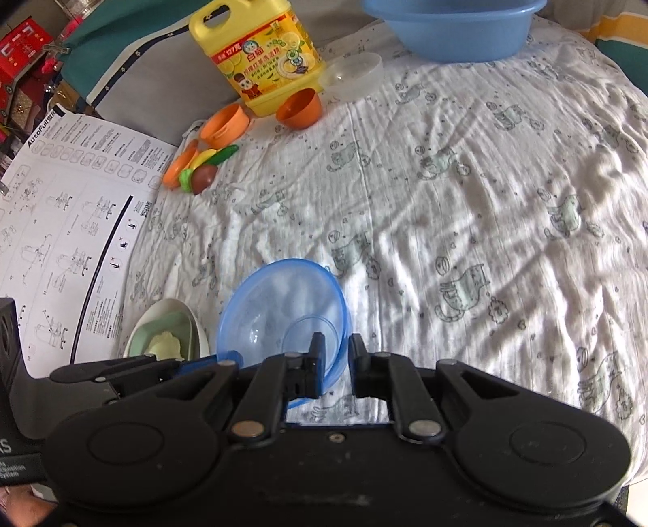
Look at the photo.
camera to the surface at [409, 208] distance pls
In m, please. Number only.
0.254
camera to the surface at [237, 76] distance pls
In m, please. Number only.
0.388
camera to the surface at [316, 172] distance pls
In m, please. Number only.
0.330
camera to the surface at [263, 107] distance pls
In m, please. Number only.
0.443
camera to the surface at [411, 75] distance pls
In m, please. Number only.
0.338
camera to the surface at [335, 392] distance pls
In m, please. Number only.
0.209
